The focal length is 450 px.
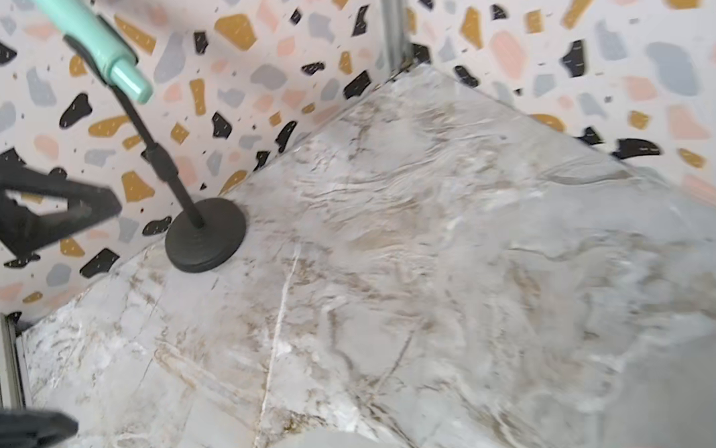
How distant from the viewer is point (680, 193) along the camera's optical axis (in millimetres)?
527

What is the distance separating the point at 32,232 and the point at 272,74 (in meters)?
0.511

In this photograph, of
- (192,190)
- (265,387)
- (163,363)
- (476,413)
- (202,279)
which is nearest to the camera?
(476,413)

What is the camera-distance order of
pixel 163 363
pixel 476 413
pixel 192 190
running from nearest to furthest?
pixel 476 413 → pixel 163 363 → pixel 192 190

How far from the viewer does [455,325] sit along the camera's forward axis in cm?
46.6

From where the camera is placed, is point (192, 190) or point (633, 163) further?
point (192, 190)

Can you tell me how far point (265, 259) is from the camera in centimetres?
55.6

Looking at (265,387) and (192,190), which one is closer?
(265,387)

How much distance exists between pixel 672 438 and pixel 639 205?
9.00 inches

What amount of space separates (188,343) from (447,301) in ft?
0.964

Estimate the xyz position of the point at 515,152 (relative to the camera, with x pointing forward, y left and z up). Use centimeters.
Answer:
(60.0, -19.0, 8.2)

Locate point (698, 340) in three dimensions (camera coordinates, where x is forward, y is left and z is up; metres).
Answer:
(0.428, -0.287, -0.094)

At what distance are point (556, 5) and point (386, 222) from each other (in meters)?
0.292

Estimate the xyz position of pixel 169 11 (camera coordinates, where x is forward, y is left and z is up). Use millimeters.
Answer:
(544, 238, 248)

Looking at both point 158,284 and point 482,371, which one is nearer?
point 482,371

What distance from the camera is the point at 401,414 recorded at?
419mm

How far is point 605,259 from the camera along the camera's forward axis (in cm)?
48.9

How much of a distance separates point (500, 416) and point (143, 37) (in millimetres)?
557

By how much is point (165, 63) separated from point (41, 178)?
432 millimetres

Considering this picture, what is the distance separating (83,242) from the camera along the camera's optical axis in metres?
0.609

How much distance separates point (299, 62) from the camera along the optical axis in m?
0.693

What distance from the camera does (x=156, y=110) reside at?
59.1 centimetres

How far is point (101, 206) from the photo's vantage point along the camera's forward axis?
0.203 m
